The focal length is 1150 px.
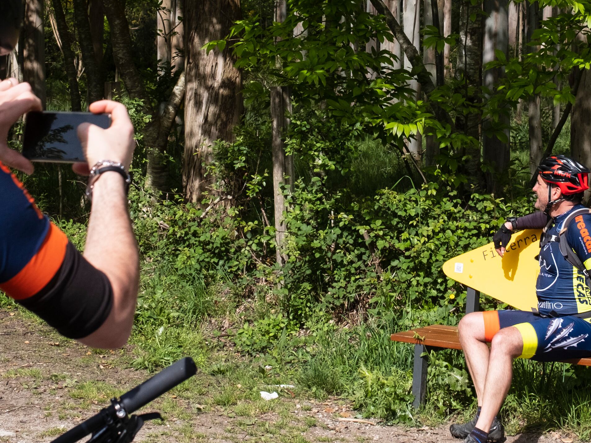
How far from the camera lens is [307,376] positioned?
7.69 metres

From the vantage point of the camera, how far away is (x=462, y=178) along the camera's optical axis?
8944 mm

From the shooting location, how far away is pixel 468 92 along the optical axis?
9.38 metres

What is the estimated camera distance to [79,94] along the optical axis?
1830 cm

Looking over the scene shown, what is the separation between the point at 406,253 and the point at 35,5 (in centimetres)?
1193

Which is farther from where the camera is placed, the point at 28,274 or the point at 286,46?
the point at 286,46

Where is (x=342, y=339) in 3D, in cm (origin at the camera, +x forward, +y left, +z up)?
(812, -34, -82)

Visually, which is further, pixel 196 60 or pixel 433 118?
pixel 196 60

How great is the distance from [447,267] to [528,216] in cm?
71

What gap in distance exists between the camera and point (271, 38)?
895 cm

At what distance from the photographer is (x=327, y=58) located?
28.2 ft

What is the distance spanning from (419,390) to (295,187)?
2.37 meters

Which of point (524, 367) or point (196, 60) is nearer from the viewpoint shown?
point (524, 367)

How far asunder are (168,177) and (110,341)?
1320 cm

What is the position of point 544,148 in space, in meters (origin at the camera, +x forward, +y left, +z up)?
(12.51, -2.74, 0.81)

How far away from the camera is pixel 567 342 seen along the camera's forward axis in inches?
249

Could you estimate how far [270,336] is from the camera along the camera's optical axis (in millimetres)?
8636

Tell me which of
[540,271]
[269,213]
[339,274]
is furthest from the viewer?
[269,213]

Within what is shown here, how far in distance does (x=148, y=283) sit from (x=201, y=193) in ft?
6.79

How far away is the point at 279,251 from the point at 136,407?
659 cm

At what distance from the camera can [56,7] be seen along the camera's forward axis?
1720 cm

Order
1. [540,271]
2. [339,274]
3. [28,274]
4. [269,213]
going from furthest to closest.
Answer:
1. [269,213]
2. [339,274]
3. [540,271]
4. [28,274]

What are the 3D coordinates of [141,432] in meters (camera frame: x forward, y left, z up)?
(6.78, 0.88, -1.20)
